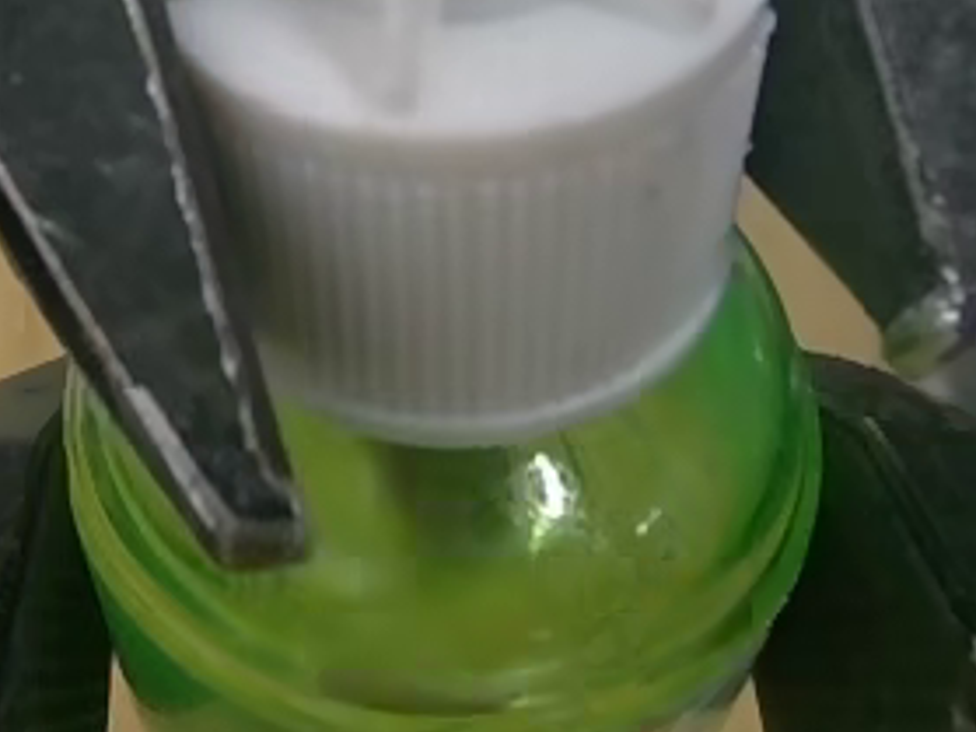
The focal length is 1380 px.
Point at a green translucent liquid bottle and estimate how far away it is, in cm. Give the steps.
Location: (449, 705)
Endpoints: (123, 670), (810, 521)
Span in pixels = √((810 - 123)² + (670 - 521)²) = 703 px
Physical span ≈ 3.6 cm
Depth = focal length × physical span / span in pixels = 1380 × 3.6 / 703 = 7.1 cm
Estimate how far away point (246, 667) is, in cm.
6.7
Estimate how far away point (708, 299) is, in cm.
6.7
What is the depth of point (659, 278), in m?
0.06
